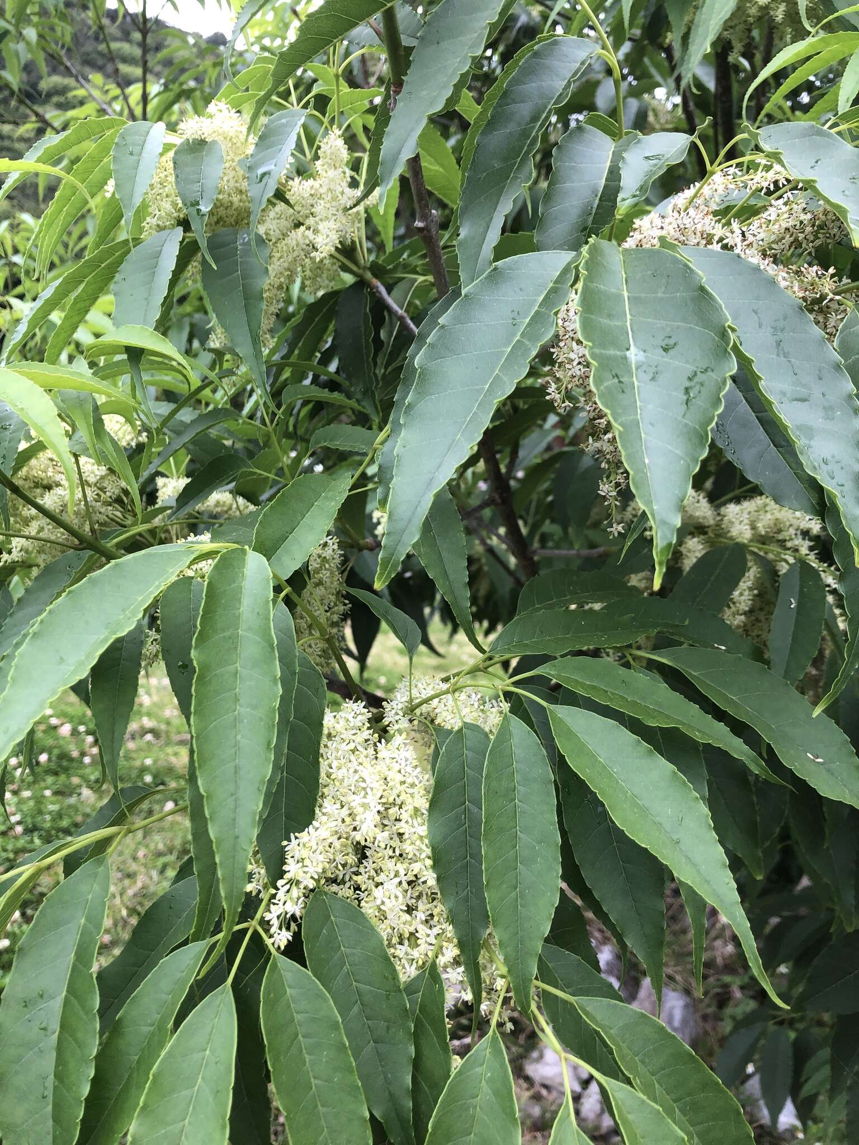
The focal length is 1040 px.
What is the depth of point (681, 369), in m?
0.25
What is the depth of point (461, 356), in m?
0.28
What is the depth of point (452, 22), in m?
0.34
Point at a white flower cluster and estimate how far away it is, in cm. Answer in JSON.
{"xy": [712, 229], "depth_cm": 34.1}
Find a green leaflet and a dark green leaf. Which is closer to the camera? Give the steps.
Green leaflet: at (236, 710), depth ~ 27.9 cm
Dark green leaf: at (656, 370), depth ~ 25.0 cm
Compare the depths: 25.0 < 27.9
Closer: dark green leaf
